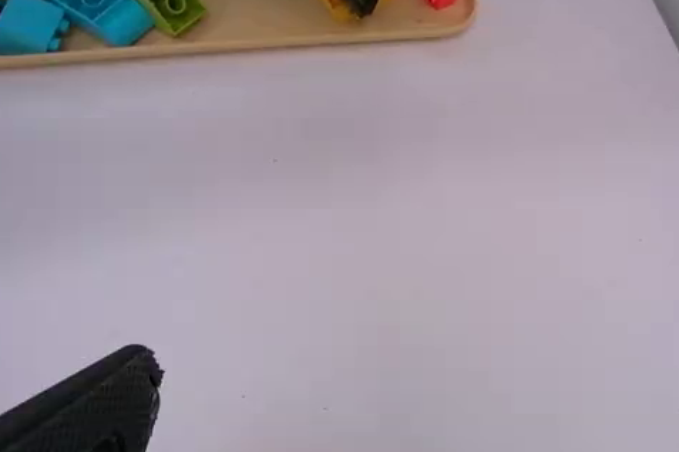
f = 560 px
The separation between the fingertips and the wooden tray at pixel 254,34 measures fourteen inches.
